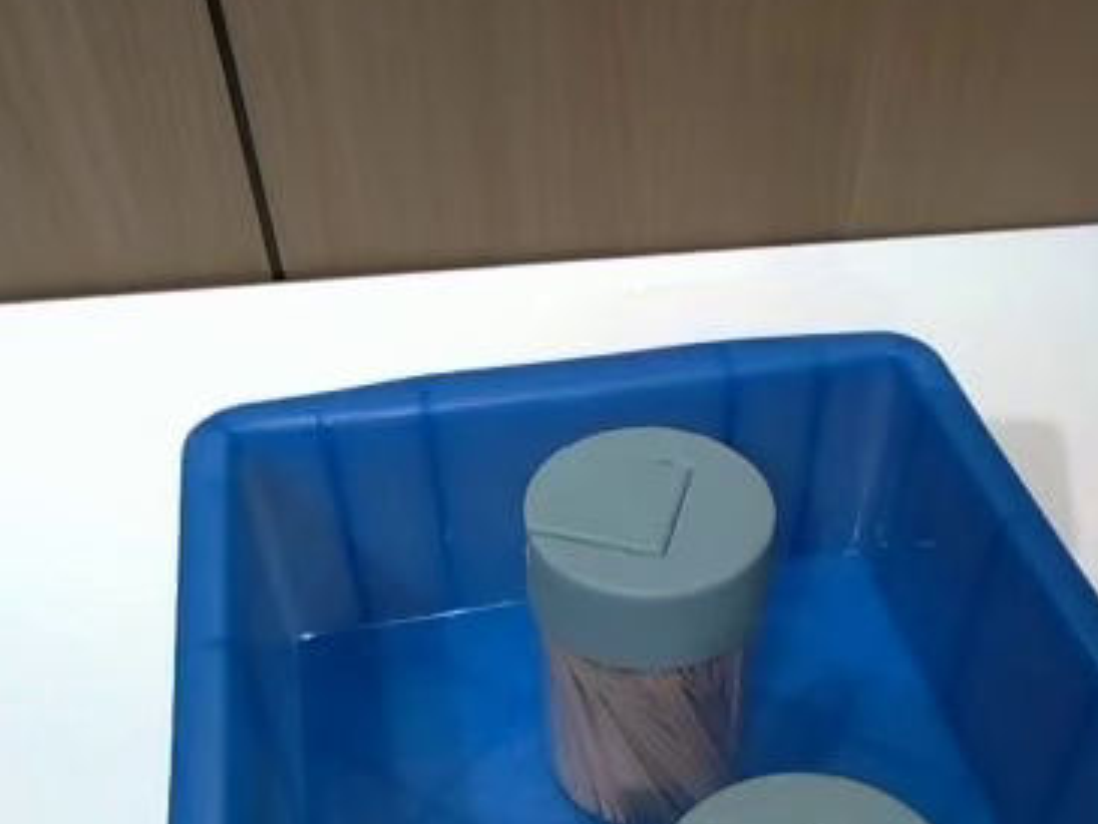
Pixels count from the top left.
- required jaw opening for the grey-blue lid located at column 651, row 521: 4.6 centimeters
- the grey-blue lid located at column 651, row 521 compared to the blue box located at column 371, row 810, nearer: the grey-blue lid
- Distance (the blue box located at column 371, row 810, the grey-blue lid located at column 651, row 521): 10.5 centimeters
